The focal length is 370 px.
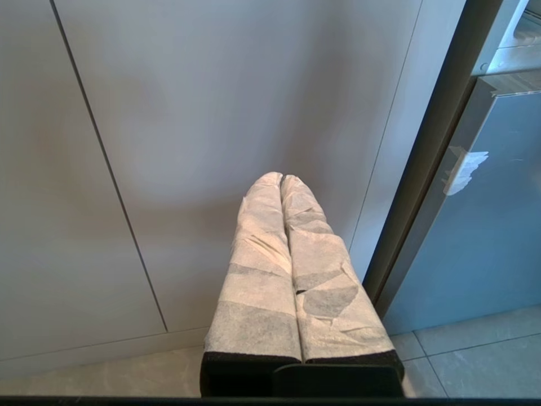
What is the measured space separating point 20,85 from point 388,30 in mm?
474

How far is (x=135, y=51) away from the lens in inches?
17.22

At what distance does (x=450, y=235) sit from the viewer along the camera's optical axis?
30.39 inches

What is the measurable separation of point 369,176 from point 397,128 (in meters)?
0.105

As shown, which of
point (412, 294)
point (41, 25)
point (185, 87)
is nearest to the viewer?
point (41, 25)

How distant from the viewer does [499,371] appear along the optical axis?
1051 mm

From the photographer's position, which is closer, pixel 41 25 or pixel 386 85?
pixel 41 25

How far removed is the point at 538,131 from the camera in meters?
0.609

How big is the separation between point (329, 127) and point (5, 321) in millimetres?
770

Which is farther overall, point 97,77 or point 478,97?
point 478,97

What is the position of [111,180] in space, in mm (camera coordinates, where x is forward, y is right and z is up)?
(561, -251, 36)

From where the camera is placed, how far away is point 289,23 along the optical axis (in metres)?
0.465

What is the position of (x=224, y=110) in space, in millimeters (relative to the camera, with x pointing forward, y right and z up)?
(527, -69, 132)

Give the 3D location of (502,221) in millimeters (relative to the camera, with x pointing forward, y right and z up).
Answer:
(784, 469, -39)

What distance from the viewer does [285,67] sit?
505 mm

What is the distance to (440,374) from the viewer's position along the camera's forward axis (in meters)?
1.041

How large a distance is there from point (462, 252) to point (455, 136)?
320mm

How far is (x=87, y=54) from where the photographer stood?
0.424 metres

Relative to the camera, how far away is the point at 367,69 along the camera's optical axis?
0.541 m

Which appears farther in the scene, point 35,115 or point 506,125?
point 506,125

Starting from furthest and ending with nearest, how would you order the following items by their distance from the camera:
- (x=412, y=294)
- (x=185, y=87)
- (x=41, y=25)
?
(x=412, y=294)
(x=185, y=87)
(x=41, y=25)

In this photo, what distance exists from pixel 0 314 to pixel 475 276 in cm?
108.4

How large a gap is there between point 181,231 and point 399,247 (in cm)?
48.6
